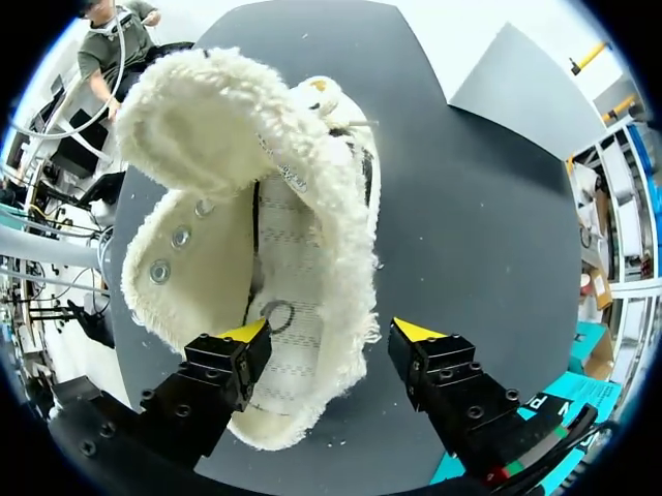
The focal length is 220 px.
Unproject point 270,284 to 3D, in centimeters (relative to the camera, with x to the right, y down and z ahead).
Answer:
(-4.3, 2.7, 14.6)

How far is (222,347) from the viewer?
2.85 inches

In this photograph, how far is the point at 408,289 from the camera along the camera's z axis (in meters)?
0.161

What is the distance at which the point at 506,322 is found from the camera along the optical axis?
0.528 ft

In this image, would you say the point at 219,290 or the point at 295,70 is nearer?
the point at 219,290

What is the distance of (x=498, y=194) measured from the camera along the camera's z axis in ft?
0.586

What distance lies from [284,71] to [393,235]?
214mm

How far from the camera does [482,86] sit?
0.145 m

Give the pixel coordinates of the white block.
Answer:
[522, 87]

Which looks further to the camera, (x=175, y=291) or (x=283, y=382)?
(x=283, y=382)

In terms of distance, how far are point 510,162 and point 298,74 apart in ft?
0.884

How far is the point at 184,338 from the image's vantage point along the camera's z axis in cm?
8.3

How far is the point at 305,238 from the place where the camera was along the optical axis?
154 mm

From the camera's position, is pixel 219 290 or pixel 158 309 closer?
pixel 158 309

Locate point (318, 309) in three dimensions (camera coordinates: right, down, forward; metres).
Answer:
(-0.010, 0.043, 0.145)

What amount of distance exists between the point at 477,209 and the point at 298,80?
22.6cm

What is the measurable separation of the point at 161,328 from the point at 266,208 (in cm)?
11.0

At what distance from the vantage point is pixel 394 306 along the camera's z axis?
158 mm
